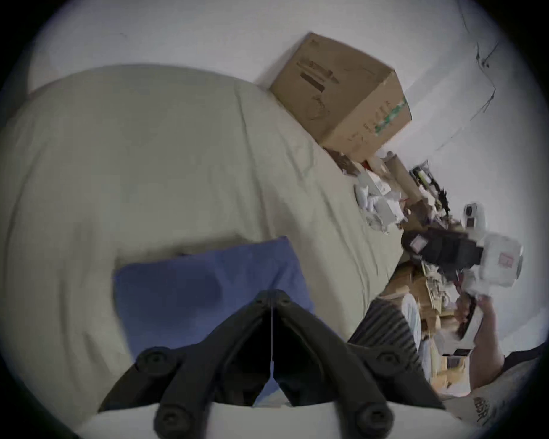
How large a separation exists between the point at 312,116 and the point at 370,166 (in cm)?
57.4

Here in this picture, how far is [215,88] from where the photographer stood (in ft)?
1.56

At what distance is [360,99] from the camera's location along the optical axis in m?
0.50

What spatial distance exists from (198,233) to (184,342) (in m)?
0.13

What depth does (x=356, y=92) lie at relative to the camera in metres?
0.50

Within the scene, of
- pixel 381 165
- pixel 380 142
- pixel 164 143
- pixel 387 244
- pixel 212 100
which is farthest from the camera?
pixel 381 165

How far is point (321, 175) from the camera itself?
0.50m

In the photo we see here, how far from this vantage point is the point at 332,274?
0.30m

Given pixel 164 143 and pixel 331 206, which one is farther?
pixel 331 206

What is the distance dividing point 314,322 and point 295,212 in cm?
26.9

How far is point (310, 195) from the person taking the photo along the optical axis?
39.5cm

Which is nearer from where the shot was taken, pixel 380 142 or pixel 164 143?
pixel 164 143

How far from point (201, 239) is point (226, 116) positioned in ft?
1.19

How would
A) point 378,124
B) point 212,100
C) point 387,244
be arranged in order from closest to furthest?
point 212,100 → point 387,244 → point 378,124

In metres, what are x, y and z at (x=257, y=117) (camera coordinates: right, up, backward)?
(-0.053, 0.335, -0.487)

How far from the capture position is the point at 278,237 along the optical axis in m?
0.26

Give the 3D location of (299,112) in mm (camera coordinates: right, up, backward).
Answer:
(125, 540, -733)

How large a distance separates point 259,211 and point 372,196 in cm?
57.5

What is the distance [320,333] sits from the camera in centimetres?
6.2

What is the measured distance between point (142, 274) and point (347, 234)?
42.2 centimetres

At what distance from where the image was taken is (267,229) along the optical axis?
26.8 cm

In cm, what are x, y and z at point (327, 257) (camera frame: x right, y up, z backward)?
(10.5, -7.4, -31.7)

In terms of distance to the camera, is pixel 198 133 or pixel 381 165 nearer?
pixel 198 133
